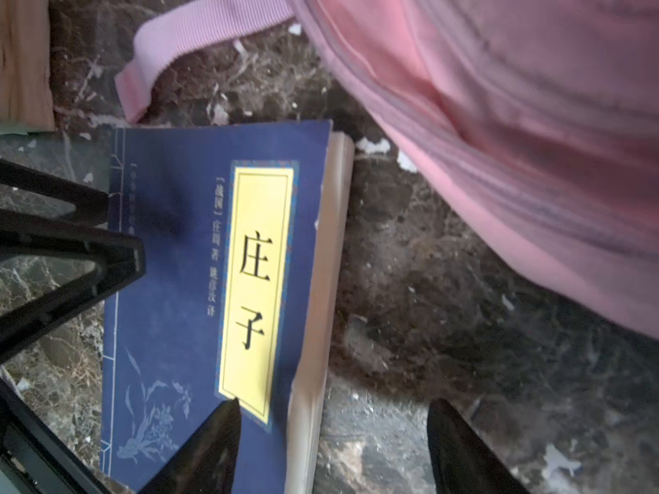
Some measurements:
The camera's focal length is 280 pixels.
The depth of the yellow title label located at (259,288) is 10.8 centimeters.
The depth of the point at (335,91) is 12.2 centimeters.
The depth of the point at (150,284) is 13.9 centimeters.
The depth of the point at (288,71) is 12.8 centimeters.
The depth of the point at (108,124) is 16.2 centimeters.
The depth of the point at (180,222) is 12.9 centimeters.
